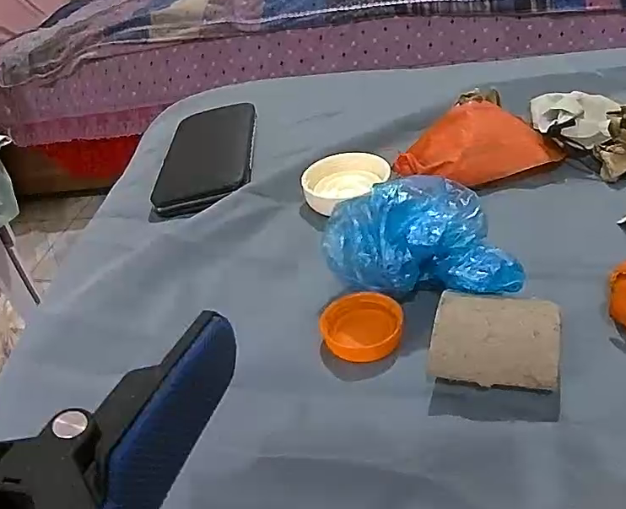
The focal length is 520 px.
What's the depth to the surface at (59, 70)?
1.298 metres
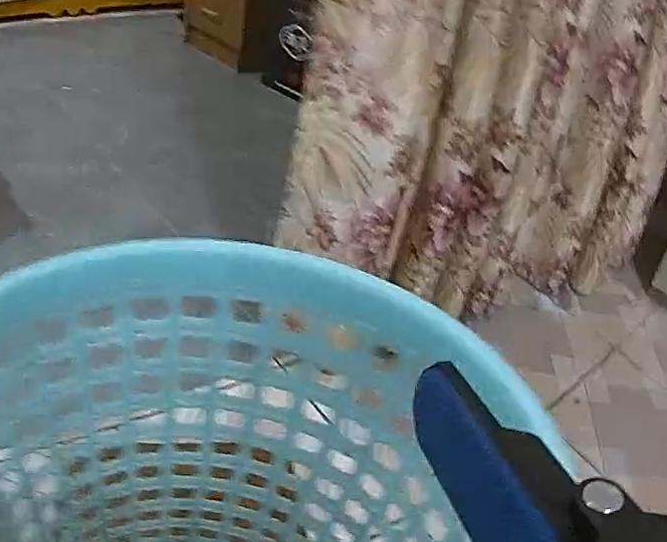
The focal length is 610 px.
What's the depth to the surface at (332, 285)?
0.277 metres
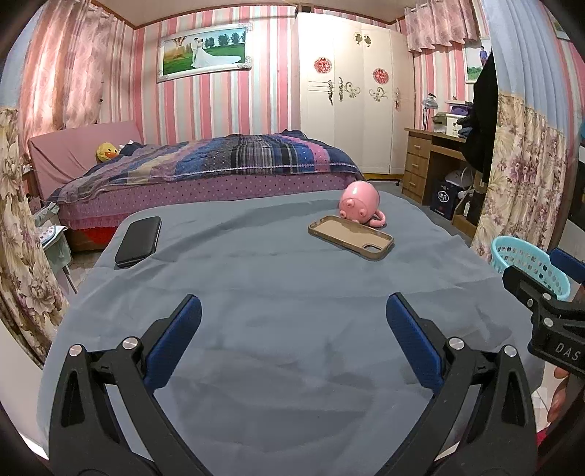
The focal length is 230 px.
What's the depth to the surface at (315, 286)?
0.280 metres
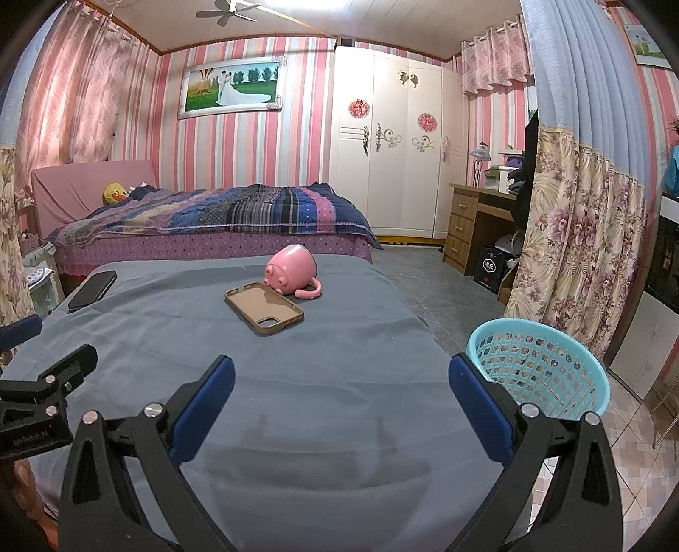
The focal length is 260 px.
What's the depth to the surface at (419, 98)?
2.203 metres
